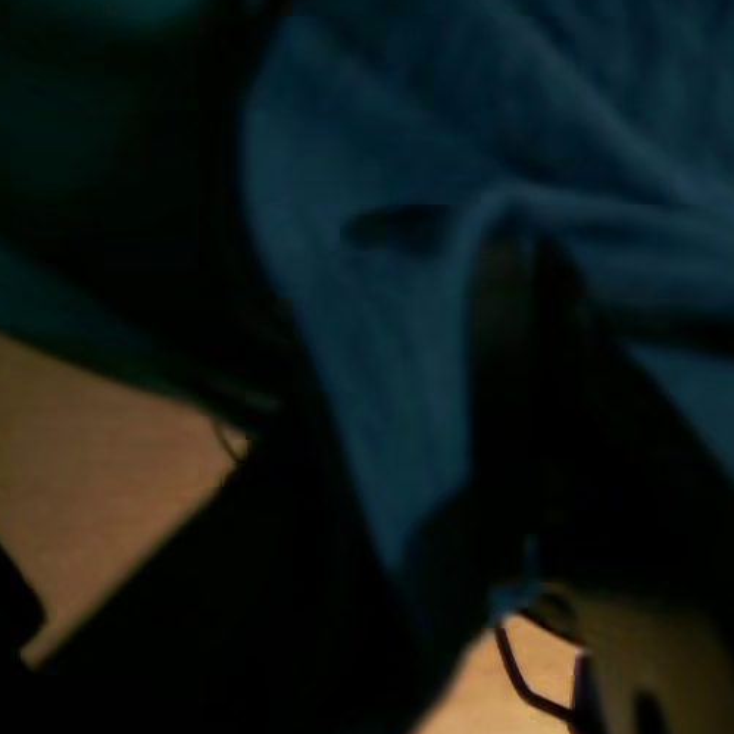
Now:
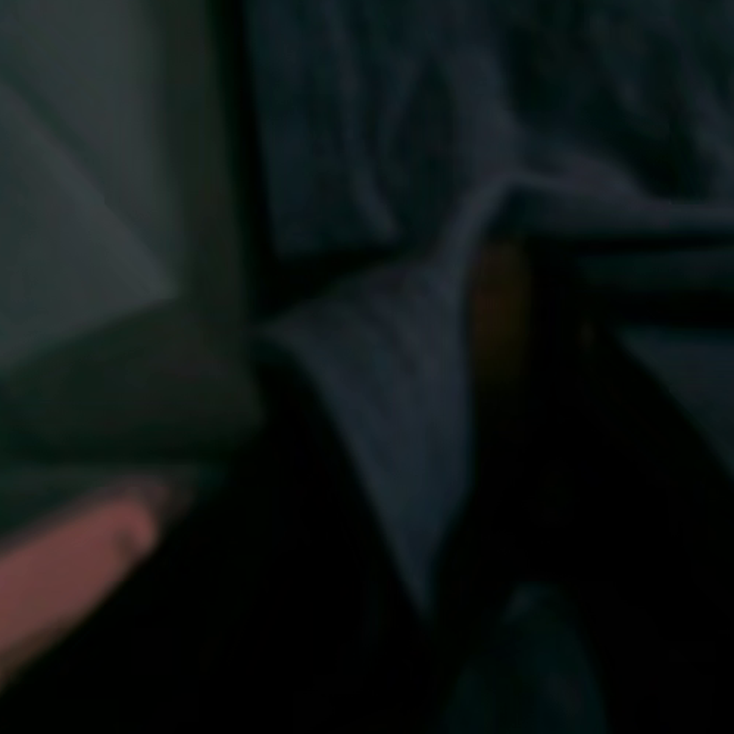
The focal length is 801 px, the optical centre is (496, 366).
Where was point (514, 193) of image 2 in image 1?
moved
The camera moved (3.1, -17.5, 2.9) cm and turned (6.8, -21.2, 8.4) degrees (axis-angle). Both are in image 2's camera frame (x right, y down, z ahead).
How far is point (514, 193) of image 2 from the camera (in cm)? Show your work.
Same point in image 1: it moved, so can't triangulate
Depth by eye ≈ 12.0 cm
